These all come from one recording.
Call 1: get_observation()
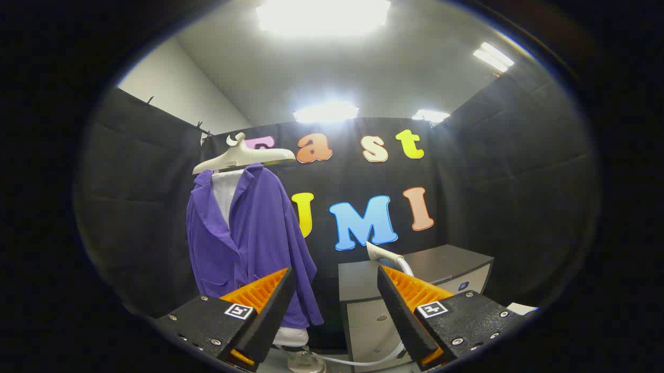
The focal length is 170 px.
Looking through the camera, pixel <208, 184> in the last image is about 0.43 meters away.
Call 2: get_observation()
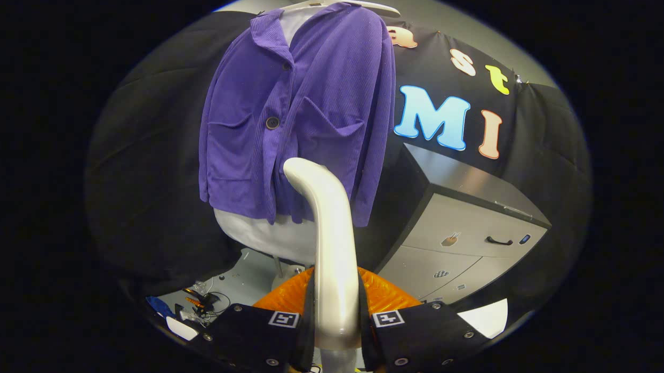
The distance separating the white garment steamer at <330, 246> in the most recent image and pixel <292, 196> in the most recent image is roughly 0.16 meters.
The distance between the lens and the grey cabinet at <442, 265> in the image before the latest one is 0.45 meters.
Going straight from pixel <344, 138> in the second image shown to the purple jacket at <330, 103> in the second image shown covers 0.07 meters.
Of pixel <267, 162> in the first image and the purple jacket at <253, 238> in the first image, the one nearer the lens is the purple jacket at <253, 238> in the first image.
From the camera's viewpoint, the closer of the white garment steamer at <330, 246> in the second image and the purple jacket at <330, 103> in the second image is the white garment steamer.
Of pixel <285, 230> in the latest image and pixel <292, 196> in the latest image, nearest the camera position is pixel <292, 196> in the latest image.
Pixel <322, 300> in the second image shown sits 0.09 meters from the camera.
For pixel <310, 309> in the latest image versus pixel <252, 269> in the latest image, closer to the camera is pixel <310, 309> in the latest image.
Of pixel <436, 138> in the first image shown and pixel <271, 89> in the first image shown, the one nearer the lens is pixel <436, 138> in the first image shown.
